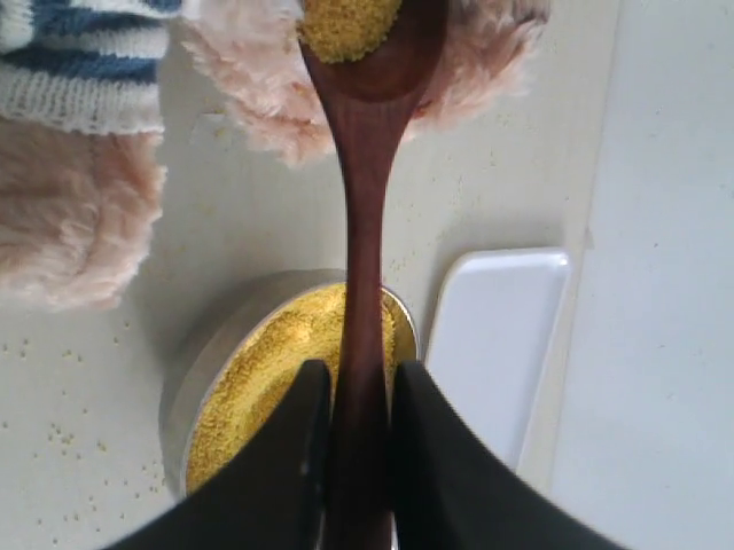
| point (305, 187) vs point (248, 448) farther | point (305, 187) |
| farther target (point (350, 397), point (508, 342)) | point (508, 342) |
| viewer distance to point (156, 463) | 291 mm |
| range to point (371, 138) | 125 mm |
